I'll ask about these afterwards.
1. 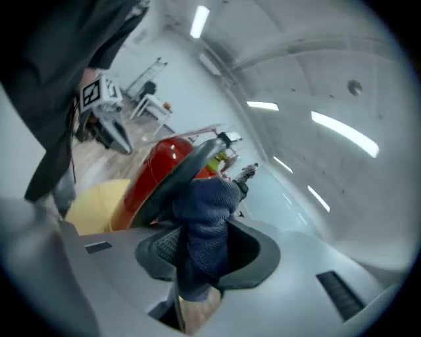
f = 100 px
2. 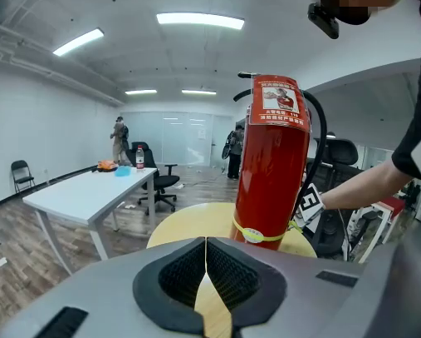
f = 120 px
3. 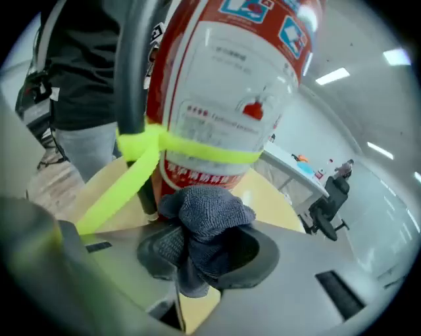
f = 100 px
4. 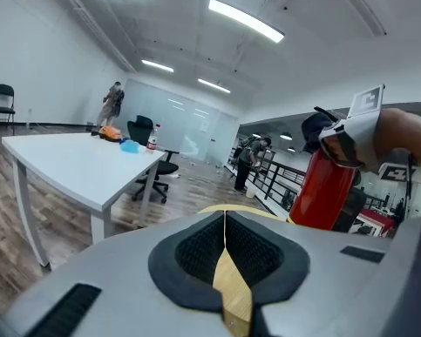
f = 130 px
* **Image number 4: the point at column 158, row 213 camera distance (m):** 1.6
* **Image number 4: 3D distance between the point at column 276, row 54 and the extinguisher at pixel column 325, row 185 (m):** 4.0
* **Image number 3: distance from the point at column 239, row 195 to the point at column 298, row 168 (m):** 0.8
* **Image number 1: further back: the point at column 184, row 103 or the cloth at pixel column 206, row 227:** point at column 184, row 103
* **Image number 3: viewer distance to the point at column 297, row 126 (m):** 3.0
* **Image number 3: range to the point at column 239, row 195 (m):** 0.3
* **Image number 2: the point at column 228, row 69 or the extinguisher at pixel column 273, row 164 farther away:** point at column 228, row 69
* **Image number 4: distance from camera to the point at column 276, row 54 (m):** 2.4
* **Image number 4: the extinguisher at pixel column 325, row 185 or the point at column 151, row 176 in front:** extinguisher at pixel column 325, row 185
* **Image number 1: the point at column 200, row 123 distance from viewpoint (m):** 4.2
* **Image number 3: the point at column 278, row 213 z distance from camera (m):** 0.3
